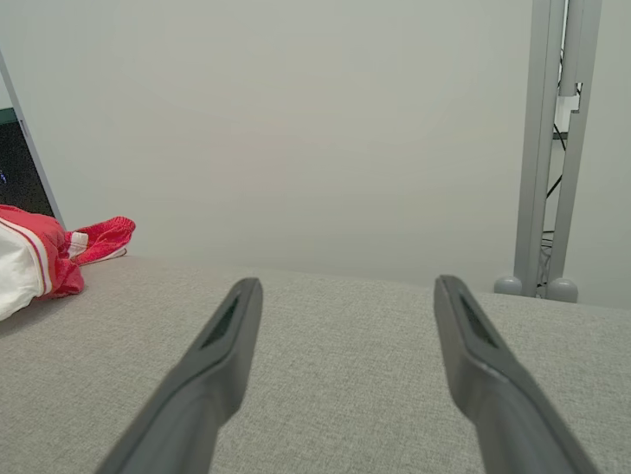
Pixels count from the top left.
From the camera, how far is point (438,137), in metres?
0.575 m

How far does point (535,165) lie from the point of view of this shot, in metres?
0.540 m

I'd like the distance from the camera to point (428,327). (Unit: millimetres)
298 mm

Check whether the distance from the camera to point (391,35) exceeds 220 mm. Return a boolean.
true

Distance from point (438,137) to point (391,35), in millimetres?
144 mm

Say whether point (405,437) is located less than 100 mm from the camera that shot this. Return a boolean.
false

